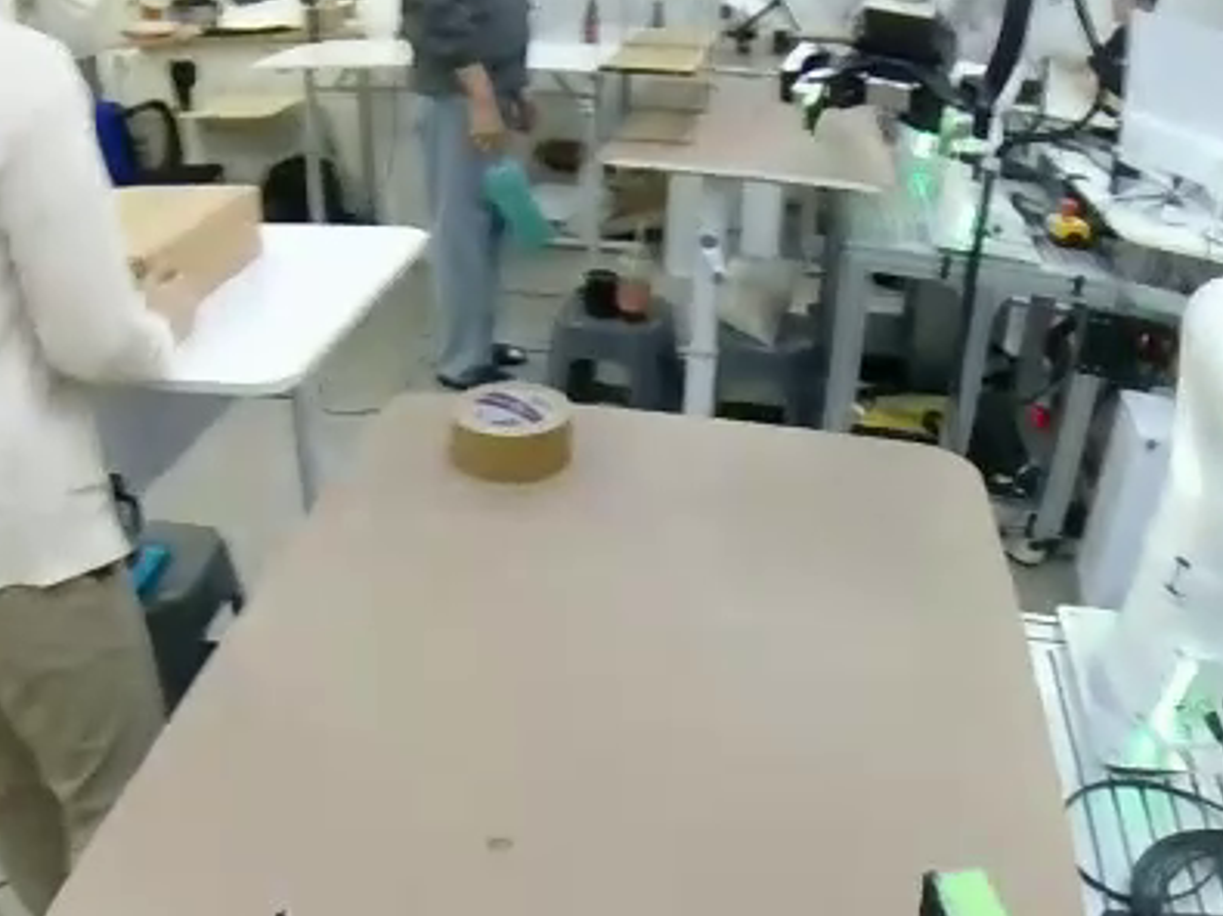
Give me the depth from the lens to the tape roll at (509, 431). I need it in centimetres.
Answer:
96.9
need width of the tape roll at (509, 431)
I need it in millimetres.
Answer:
107
